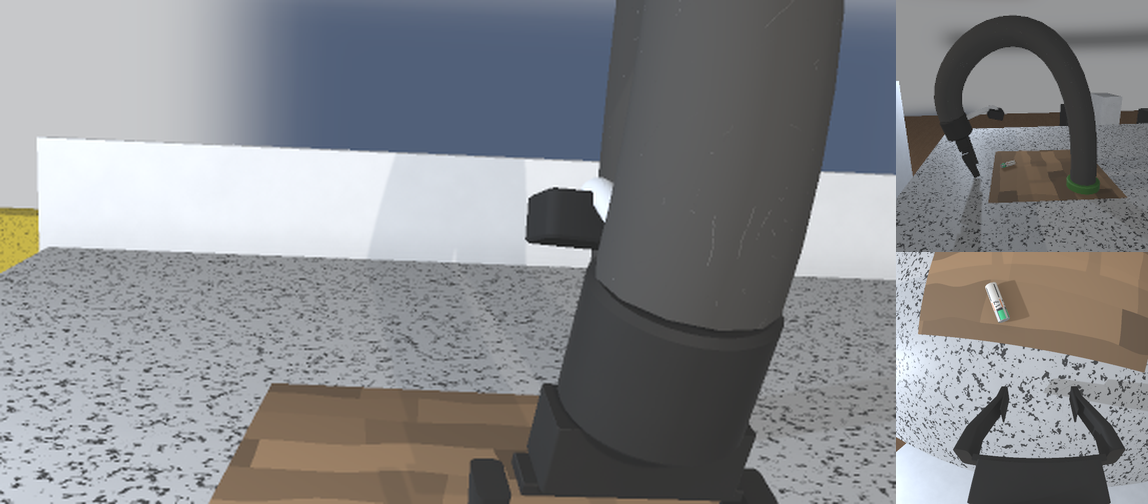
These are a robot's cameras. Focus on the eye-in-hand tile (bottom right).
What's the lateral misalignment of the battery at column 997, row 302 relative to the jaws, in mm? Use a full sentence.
The side-to-side move that centers the gripper on the battery at column 997, row 302 is 48 mm to the left.
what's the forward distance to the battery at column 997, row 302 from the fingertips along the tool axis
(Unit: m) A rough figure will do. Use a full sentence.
Along where the gripper points, the separation between its tips and the battery at column 997, row 302 is 0.04 m.
